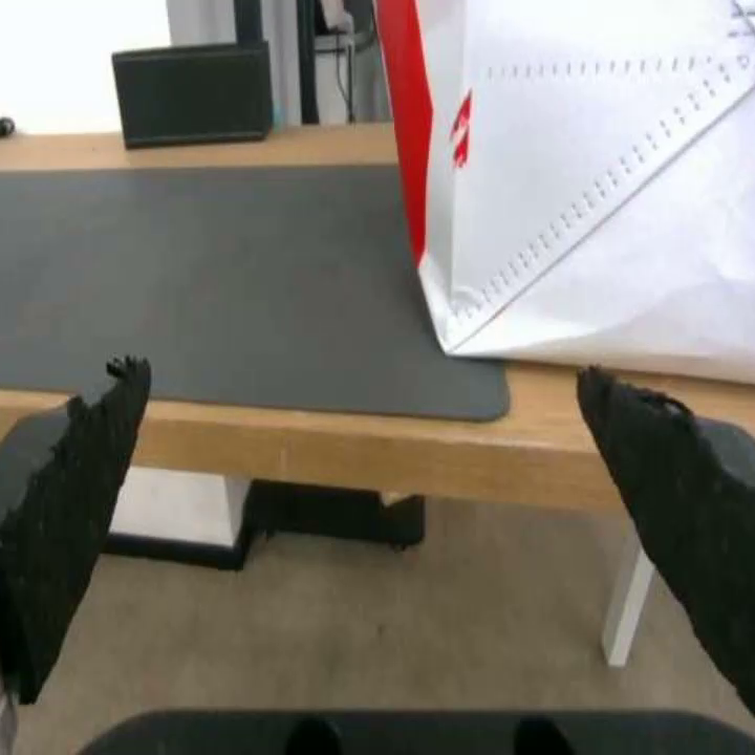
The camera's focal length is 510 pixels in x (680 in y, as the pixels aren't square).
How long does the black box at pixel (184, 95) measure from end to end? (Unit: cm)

21cm

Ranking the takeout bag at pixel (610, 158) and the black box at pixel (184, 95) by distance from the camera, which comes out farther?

The black box

